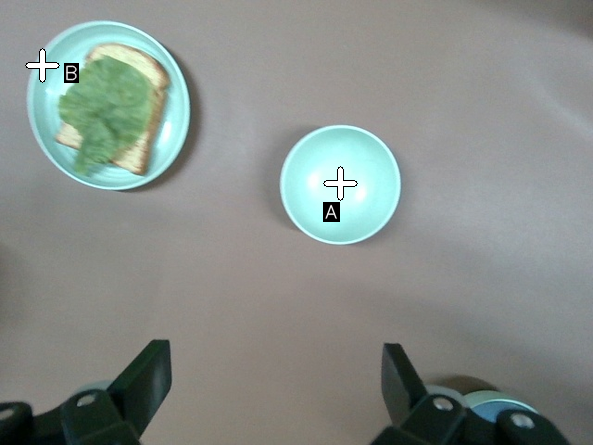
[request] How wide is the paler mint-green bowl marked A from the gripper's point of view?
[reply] around 0.138 meters
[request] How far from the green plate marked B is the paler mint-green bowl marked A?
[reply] around 0.393 meters
